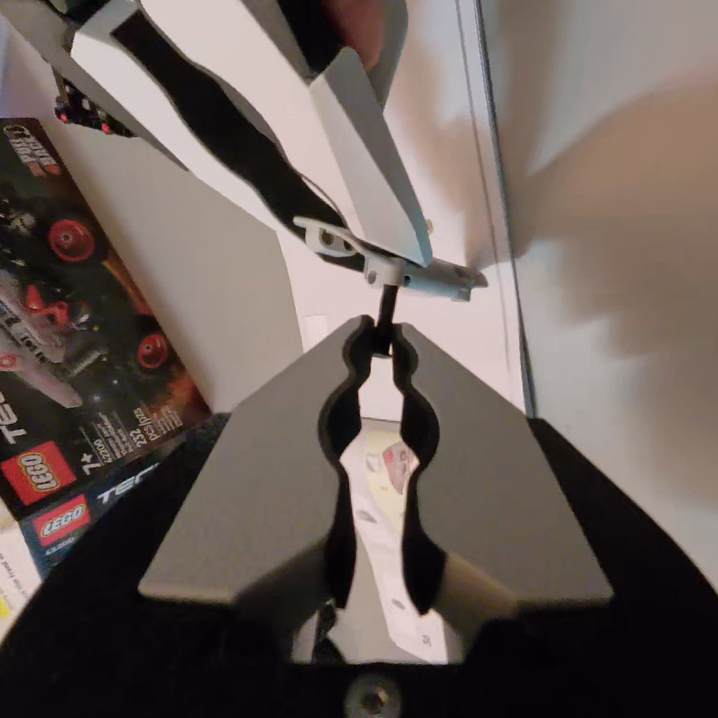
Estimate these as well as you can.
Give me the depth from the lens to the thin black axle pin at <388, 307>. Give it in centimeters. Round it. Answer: 14 cm
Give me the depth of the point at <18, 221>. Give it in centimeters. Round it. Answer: 35 cm
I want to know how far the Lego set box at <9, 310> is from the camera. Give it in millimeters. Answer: 325 mm
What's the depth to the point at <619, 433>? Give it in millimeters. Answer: 182 mm
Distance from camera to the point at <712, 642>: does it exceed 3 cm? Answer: yes
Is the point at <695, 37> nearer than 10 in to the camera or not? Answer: yes
